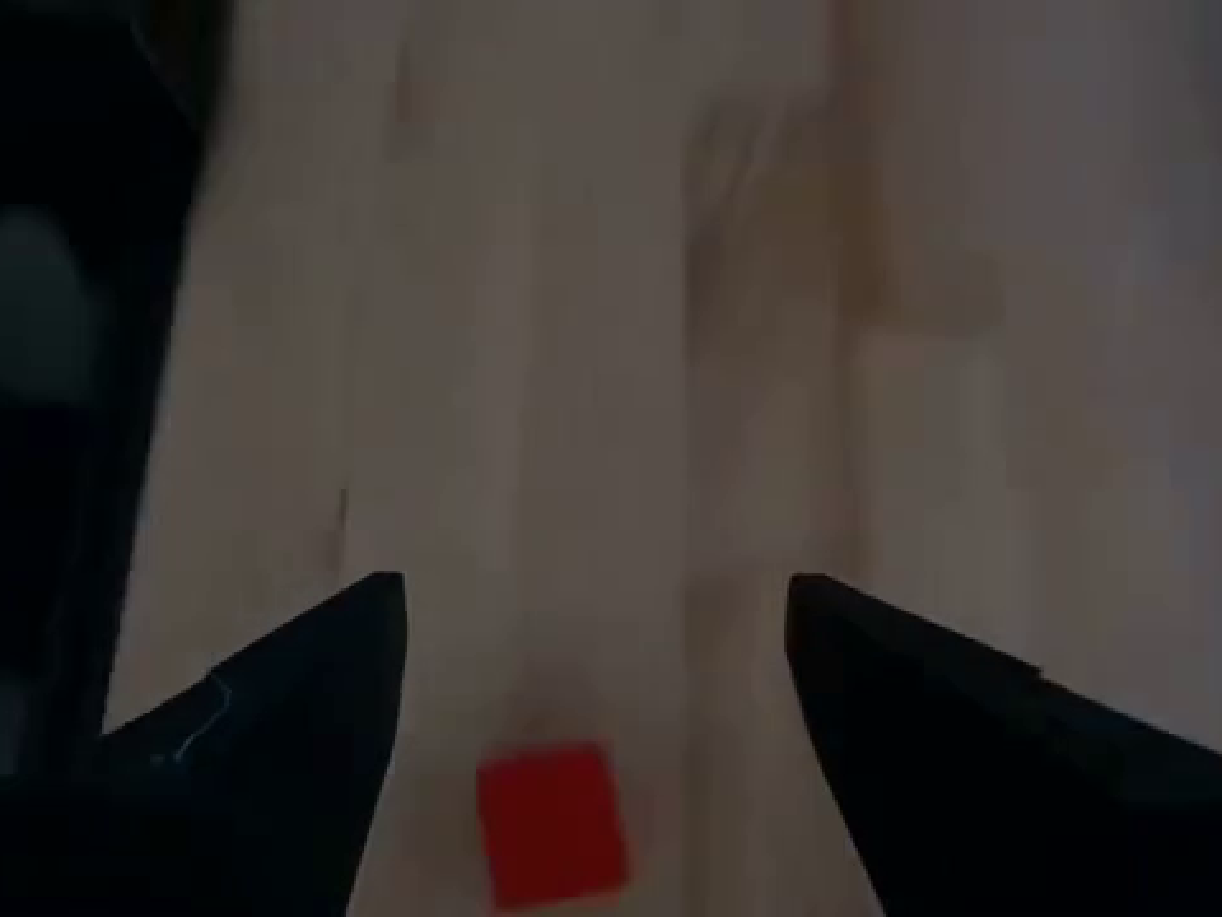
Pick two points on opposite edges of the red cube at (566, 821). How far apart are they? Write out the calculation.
Real size ~ 3.5 cm
Endpoints: (481, 838), (616, 812)
Size in pixels = sqrt((616 - 481)**2 + (838 - 812)**2) = 137 px
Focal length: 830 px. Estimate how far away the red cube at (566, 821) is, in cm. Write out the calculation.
Distance = focal length * real size / size in pixels = 830 * 3.5 / 137 = 21.2 cm
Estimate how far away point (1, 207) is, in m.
0.257
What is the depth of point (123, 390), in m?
0.241
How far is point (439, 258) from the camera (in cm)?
25.2
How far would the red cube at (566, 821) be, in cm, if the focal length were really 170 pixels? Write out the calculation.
Distance = focal length * real size / size in pixels = 170 * 3.5 / 137 = 4.3 cm
